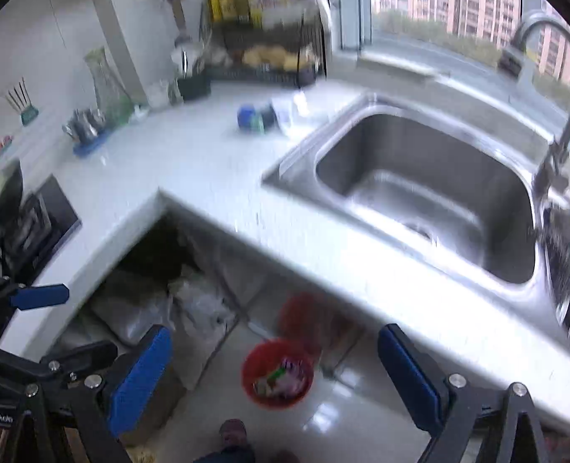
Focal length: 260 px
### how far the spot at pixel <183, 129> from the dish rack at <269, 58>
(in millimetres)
287 mm

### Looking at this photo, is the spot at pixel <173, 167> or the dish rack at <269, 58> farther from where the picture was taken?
the dish rack at <269, 58>

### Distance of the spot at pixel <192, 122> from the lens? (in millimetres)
501 mm

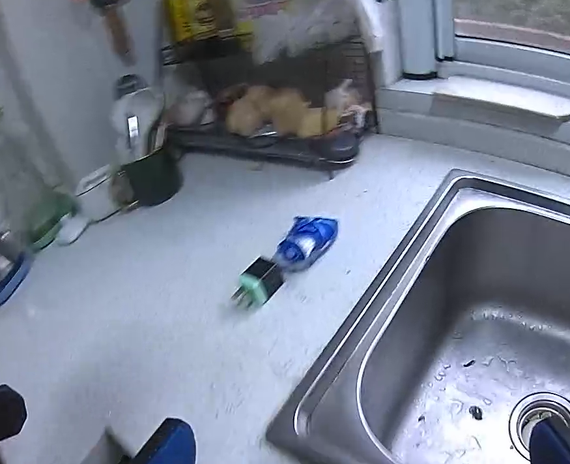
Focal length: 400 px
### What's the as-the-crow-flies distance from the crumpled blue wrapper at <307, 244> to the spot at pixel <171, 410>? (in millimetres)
206 mm

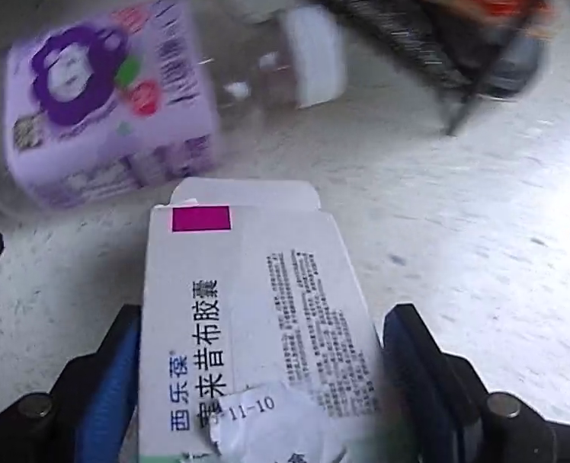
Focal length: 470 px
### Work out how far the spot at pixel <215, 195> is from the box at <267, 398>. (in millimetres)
86 mm

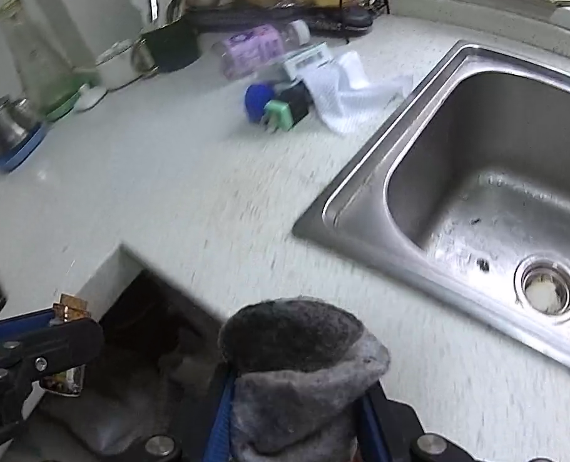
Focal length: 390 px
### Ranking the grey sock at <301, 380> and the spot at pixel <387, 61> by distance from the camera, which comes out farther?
the spot at pixel <387, 61>

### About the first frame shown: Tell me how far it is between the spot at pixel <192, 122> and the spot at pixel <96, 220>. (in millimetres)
295 mm

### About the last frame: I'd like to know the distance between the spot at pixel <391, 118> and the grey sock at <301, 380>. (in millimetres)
329 mm

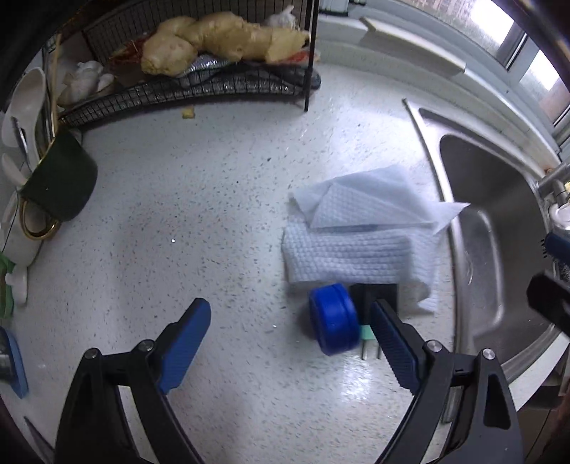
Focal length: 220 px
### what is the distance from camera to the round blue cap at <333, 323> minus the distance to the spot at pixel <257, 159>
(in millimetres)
-85 mm

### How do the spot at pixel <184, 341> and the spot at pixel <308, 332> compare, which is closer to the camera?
the spot at pixel <184, 341>

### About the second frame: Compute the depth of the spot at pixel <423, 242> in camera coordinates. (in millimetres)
403 mm

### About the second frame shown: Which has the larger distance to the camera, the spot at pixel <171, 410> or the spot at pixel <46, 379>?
the spot at pixel <46, 379>

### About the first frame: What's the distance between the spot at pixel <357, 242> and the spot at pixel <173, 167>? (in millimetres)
316 mm

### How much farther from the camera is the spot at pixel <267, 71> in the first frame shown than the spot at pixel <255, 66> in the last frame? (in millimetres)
378 mm

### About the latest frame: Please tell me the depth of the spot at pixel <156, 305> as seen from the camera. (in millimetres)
158 mm

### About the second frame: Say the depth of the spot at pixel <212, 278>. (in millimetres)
438 mm

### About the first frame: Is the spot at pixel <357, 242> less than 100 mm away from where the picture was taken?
no

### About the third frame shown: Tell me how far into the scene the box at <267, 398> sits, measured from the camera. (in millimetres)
98 mm

